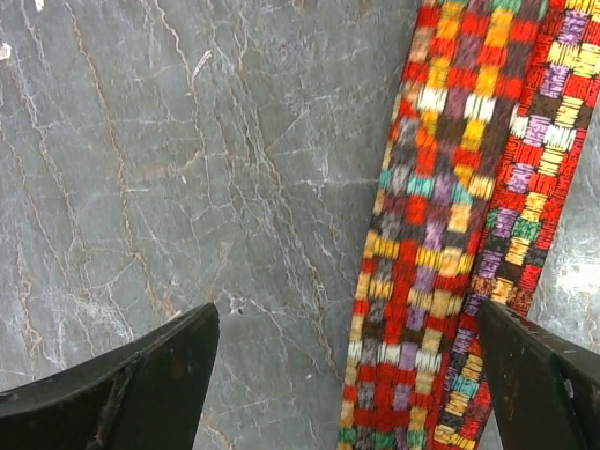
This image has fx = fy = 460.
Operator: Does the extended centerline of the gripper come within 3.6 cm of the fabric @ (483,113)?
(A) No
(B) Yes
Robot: A
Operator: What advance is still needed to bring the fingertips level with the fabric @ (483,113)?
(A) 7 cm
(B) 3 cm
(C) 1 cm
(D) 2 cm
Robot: B
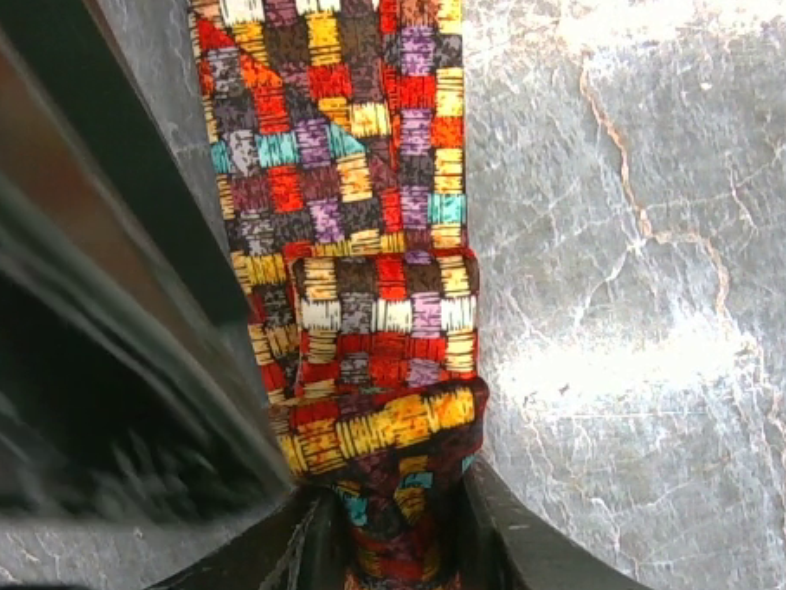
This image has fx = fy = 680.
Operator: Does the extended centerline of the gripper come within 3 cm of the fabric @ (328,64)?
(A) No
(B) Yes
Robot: A
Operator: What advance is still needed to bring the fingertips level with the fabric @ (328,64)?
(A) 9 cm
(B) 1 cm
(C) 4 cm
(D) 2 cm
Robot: C
